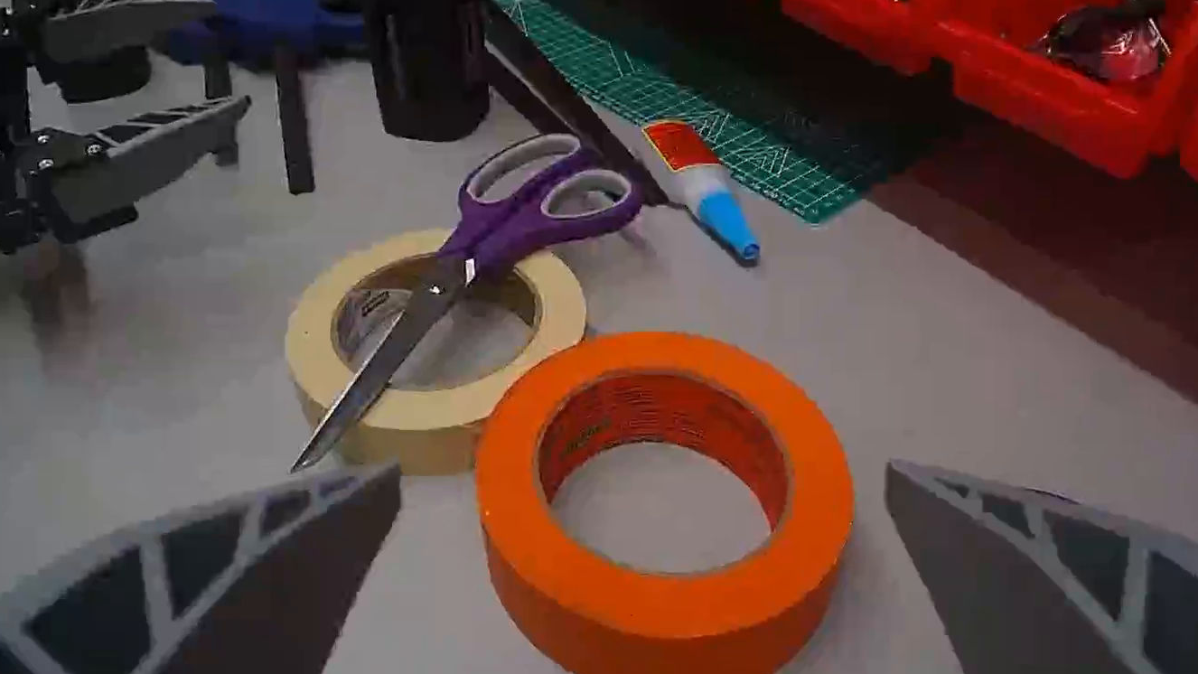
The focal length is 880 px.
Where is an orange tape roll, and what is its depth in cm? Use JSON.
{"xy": [639, 633], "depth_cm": 22.3}
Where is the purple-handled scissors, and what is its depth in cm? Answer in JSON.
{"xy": [543, 191], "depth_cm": 38.7}
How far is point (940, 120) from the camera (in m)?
0.518
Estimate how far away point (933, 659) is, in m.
0.253
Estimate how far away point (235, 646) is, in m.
0.081
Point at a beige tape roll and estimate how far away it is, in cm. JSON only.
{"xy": [422, 428], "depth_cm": 29.3}
